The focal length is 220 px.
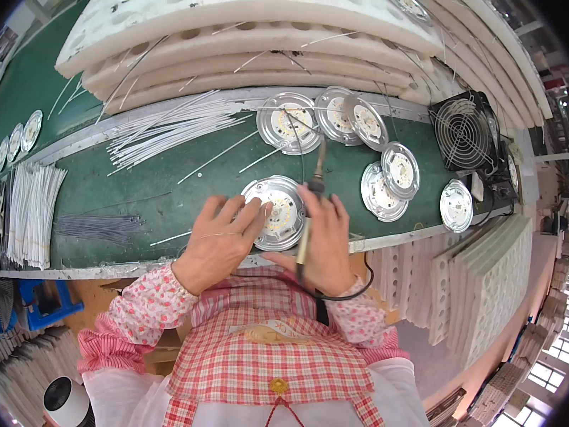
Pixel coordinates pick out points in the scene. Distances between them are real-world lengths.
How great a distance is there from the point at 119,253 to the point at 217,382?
0.249m

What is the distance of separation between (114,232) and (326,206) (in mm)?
325

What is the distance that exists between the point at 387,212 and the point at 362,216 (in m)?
0.054

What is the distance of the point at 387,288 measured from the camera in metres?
0.930

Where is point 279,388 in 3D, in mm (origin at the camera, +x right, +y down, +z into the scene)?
(-2, 175, 167)

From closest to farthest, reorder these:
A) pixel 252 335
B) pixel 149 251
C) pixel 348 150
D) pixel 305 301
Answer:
pixel 252 335, pixel 149 251, pixel 348 150, pixel 305 301

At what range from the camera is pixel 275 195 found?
314 millimetres

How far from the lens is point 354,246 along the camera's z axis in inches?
13.40

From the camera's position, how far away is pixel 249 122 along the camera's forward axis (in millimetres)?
310

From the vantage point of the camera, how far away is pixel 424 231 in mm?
369

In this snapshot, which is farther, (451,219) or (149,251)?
(451,219)

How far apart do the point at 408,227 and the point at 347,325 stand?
0.215 m

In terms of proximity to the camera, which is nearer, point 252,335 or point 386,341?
point 252,335

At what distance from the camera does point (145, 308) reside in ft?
0.683

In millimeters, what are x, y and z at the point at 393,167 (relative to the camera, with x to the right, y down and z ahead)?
(192, -82, 345)

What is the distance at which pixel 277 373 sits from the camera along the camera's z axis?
18.7cm

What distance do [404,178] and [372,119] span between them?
120 mm

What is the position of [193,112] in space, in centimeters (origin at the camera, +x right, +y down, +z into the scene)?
(-13.7, -15.7, 29.0)

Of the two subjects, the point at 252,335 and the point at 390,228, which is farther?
the point at 390,228

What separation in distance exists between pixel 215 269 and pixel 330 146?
25.1 centimetres

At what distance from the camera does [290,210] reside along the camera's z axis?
31.8 centimetres

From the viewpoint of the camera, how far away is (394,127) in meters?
0.355

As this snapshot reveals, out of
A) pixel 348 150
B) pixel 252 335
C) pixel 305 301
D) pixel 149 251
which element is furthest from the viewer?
pixel 305 301
